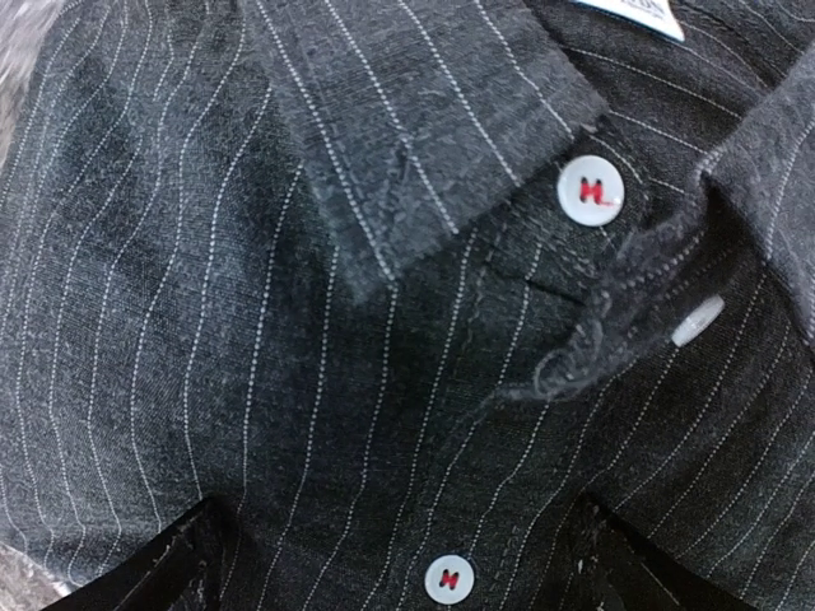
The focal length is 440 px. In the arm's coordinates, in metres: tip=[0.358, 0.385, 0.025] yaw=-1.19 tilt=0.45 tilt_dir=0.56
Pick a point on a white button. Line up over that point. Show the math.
White button: at (448, 578)
Going straight down, the gripper lands at: (401, 508)
Offset right in the image ≈ 0.012 m
Offset up in the image ≈ -0.021 m
Image right, in the arm's axes = (cos(yaw), sin(yaw)) = (cos(-1.19), sin(-1.19)) = (0.372, -0.928)
Image up, in the arm's axes = (-sin(yaw), cos(yaw)) = (0.928, 0.372)
Move = offset right × image right + offset up × image up = 0.012 × (0.372, -0.928) + (-0.021) × (0.928, 0.372) = (-0.015, -0.019) m
Goal = tip + move = (0.358, 0.385) + (-0.015, -0.019) = (0.343, 0.366) m
Distance to move = √((-0.015)² + (-0.019)²) = 0.024 m
Lined up before the move (within 0.02 m)? 0.024 ≥ 0.02, so no
